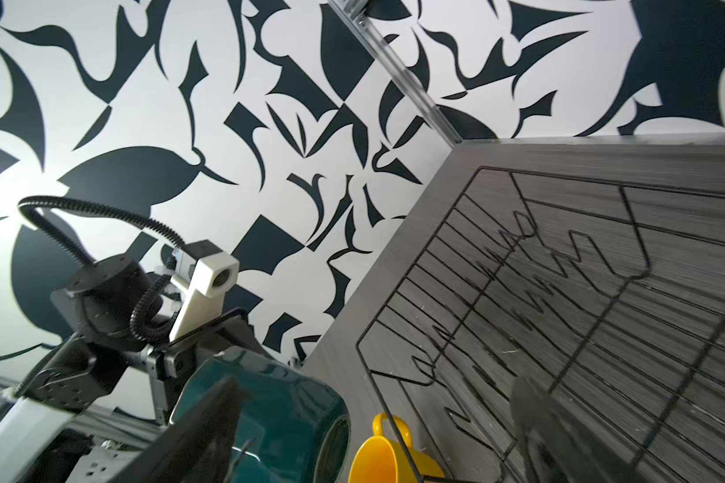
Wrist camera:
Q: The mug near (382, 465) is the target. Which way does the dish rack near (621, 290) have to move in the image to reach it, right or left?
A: Left.
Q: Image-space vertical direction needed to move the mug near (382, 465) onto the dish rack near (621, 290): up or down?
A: Up.
